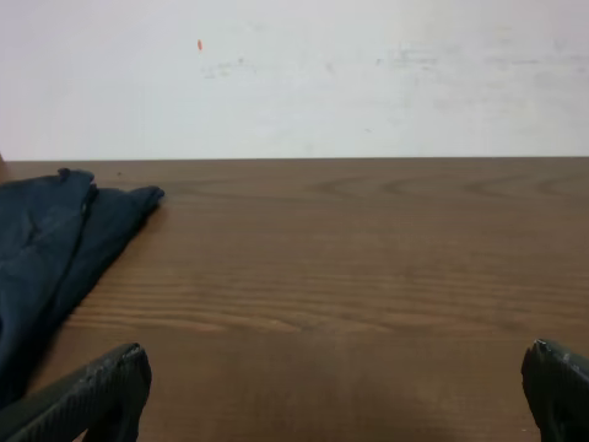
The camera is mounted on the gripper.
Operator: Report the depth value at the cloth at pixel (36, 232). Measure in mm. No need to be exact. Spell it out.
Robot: three hundred seventy-five millimetres
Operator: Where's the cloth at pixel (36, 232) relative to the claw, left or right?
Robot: left
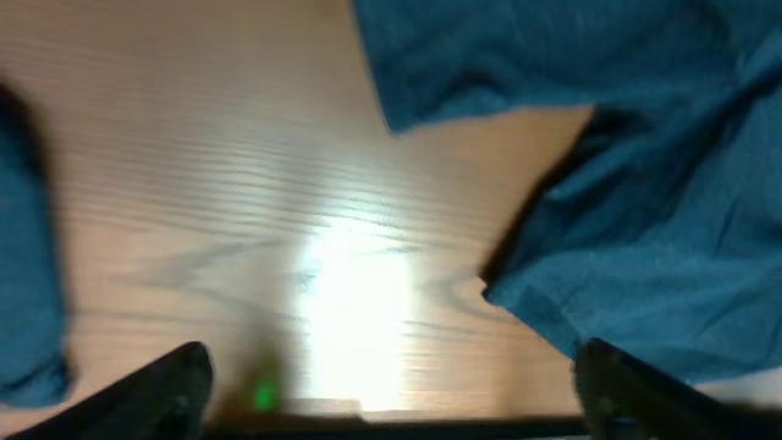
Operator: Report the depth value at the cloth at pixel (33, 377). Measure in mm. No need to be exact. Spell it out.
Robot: two hundred eighty millimetres
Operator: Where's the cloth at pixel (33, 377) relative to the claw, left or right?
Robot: left
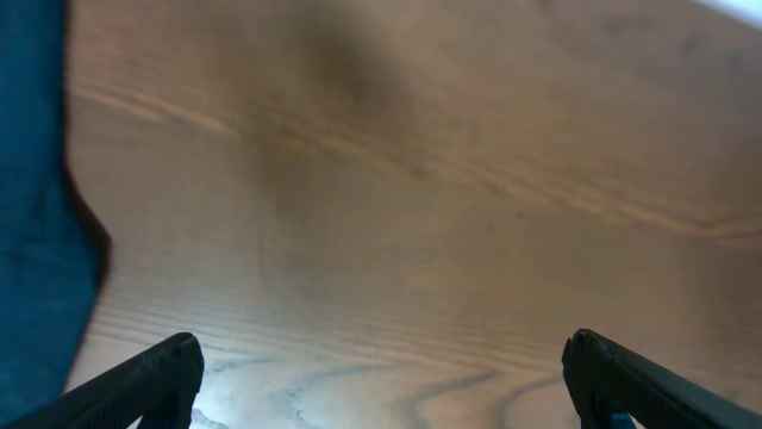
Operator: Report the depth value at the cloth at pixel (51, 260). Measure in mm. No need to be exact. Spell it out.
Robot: two hundred seventy millimetres
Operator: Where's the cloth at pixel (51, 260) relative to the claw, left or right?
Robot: left
